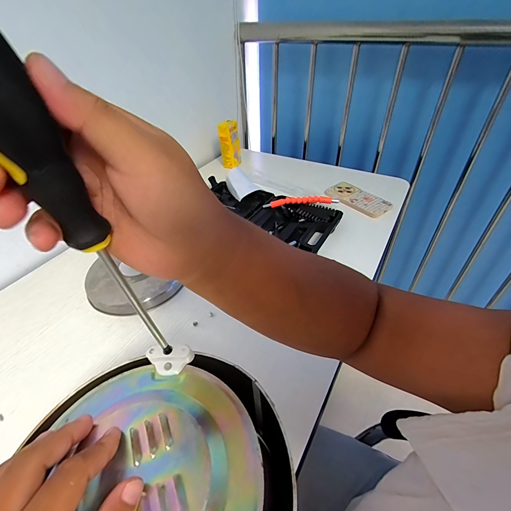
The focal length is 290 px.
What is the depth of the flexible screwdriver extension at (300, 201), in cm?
66.3
